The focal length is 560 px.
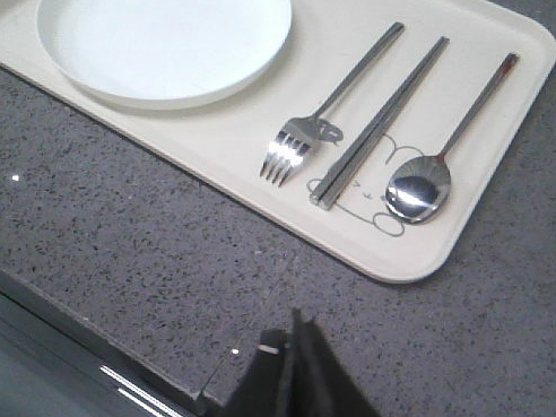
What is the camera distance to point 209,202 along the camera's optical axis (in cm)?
35.0

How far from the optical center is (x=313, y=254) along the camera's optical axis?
0.333m

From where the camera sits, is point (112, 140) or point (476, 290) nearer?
point (476, 290)

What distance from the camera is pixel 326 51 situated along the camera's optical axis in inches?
16.72

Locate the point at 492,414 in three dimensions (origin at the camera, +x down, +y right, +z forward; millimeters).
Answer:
(106, 110, 285)

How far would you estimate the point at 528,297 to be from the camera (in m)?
0.321

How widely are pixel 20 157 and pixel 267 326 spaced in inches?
7.67

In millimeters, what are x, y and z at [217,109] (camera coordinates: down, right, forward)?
(-69, -42, 388)

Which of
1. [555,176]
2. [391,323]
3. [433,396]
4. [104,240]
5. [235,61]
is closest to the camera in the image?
[433,396]

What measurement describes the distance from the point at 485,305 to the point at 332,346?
0.302 feet

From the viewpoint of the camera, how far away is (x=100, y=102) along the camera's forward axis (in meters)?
0.386

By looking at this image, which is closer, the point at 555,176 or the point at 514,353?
the point at 514,353

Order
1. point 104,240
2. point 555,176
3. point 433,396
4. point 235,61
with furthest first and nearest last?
point 235,61, point 555,176, point 104,240, point 433,396

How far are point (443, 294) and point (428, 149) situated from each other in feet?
0.350

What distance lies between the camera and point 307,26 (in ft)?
1.440

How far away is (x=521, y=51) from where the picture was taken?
43.2 cm

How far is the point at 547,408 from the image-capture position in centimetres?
28.7

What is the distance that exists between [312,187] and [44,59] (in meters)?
0.219

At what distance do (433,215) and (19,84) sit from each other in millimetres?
298

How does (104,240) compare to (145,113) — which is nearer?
(104,240)

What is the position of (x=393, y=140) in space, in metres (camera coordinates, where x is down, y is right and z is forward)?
(-0.046, 0.079, 0.381)

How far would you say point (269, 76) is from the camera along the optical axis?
40.8cm

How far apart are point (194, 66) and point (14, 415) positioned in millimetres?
876
